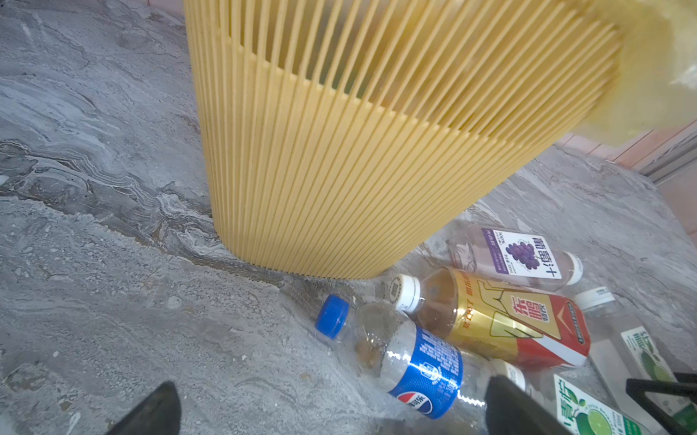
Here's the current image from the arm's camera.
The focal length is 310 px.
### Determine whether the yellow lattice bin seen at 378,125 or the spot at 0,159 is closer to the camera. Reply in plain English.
The yellow lattice bin seen at 378,125 is closer.

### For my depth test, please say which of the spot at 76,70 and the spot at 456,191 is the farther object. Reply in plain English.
The spot at 76,70 is further.

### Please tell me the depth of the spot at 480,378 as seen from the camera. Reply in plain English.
Estimated at 0.246 m.

